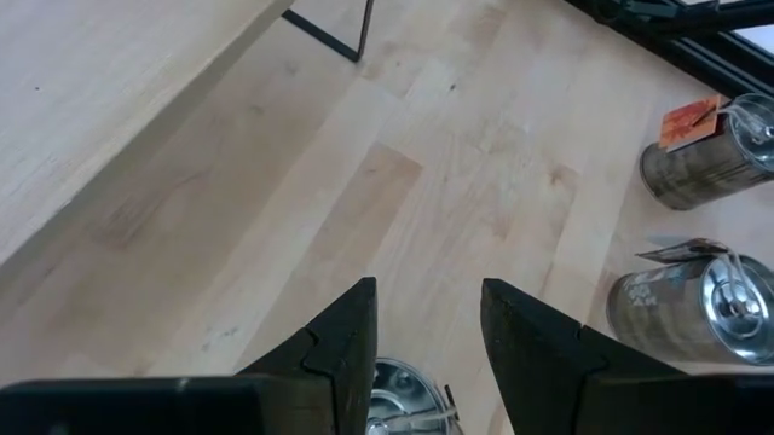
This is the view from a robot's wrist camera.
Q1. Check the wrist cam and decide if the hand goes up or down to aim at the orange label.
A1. From the wrist cam's viewpoint, getting the tool on the orange label means going up.

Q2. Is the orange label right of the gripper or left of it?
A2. Horizontally, the orange label is offset from the gripper to the right.

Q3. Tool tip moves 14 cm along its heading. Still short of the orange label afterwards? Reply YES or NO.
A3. YES.

